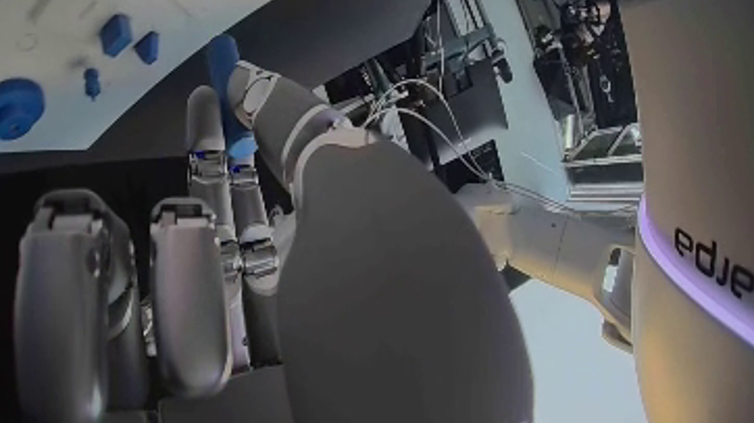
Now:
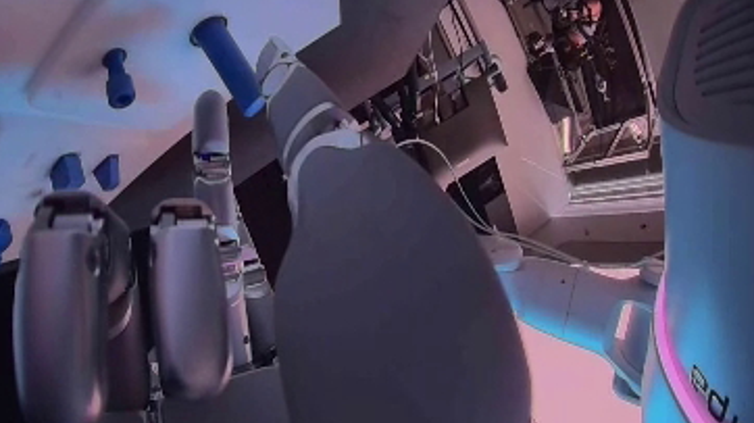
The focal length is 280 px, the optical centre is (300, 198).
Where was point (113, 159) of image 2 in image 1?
[155, 37]
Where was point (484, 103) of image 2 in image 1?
[488, 85]
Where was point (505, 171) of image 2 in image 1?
[505, 161]
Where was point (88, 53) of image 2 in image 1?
out of view
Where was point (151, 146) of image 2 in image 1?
[185, 38]
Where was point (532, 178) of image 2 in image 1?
[532, 171]
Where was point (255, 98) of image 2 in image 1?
moved
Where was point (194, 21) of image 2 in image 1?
out of view
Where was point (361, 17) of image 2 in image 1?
out of view
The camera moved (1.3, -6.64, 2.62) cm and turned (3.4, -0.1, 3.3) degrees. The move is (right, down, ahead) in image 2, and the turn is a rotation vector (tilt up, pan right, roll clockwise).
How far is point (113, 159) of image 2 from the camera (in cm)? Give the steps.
In image 1: (155, 37)
Lens distortion: too large to triangulate
Depth: about 17.8 cm
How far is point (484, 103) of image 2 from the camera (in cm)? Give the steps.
In image 1: (488, 85)
Lens distortion: too large to triangulate
Depth: about 123.3 cm
